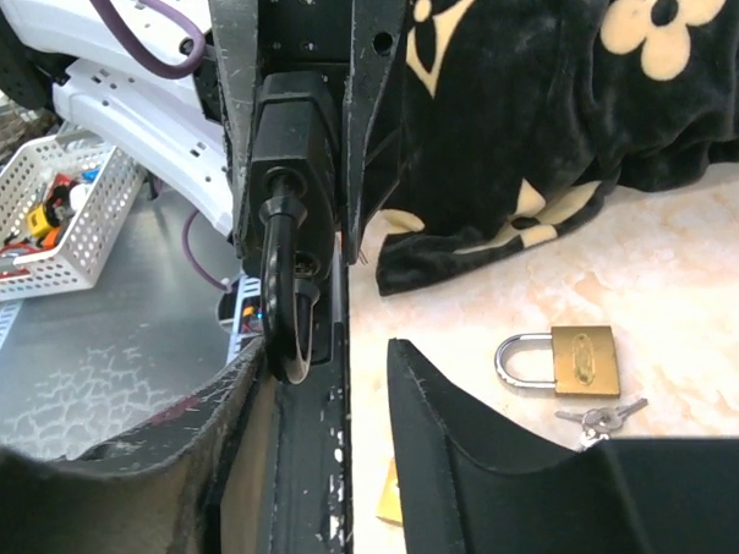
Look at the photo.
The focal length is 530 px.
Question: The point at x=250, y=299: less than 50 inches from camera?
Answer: Yes

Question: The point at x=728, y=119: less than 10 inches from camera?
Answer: No

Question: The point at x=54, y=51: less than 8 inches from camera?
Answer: No

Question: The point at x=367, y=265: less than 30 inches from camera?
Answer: Yes

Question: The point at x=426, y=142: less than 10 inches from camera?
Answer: No

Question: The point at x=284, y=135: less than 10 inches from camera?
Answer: Yes

